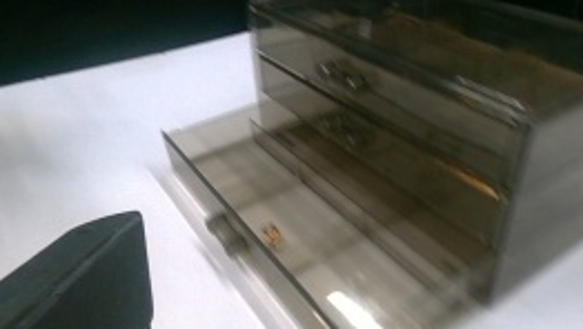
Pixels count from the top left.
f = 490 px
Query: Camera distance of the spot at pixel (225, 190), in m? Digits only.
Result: 0.341
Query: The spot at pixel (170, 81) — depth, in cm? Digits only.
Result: 52.8
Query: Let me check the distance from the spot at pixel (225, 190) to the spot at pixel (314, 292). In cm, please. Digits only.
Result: 11.8
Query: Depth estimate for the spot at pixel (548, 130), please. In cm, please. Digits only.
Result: 18.5
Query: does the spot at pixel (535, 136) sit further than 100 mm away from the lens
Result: Yes.
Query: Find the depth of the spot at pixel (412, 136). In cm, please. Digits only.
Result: 24.2
